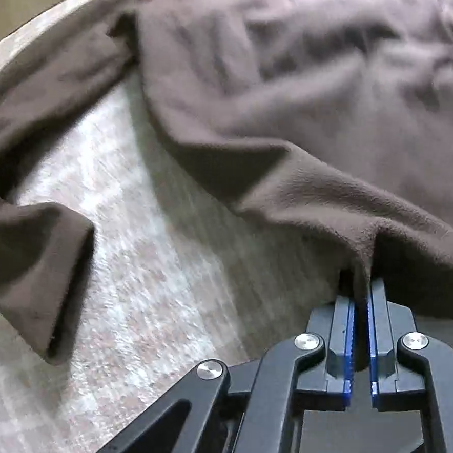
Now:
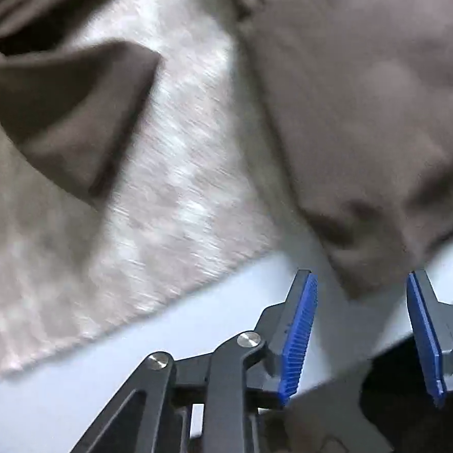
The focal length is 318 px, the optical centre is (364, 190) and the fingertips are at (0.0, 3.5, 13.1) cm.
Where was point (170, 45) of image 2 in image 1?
[107, 203]
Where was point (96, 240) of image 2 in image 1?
[63, 390]
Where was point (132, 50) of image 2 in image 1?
[67, 217]
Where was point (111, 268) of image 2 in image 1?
[79, 415]
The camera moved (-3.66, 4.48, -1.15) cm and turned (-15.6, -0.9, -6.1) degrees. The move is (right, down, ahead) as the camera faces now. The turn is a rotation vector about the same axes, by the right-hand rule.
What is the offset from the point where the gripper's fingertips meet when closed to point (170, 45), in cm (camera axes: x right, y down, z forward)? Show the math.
Same point in image 1: (107, 203)
Lens distortion: too large to triangulate
Depth ≈ 16.9 cm
Right of the camera ≈ -13.1 cm
Down from the camera ≈ -9.8 cm
Offset = (right, down, depth) - fingertips = (-13.1, -9.8, 16.9) - (0.0, 3.5, 13.1) = (-13.1, -13.3, 3.8) cm
Would the fingertips close on that exact spot? no
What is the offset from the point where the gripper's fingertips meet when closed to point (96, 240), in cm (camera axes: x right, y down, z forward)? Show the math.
Same point in image 1: (63, 390)
Lens distortion: too large to triangulate
Depth ≈ 13.6 cm
Right of the camera ≈ -15.9 cm
Down from the camera ≈ 3.0 cm
Offset = (right, down, depth) - fingertips = (-15.9, 3.0, 13.6) - (0.0, 3.5, 13.1) = (-15.9, -0.5, 0.5) cm
Would the fingertips close on that exact spot? no
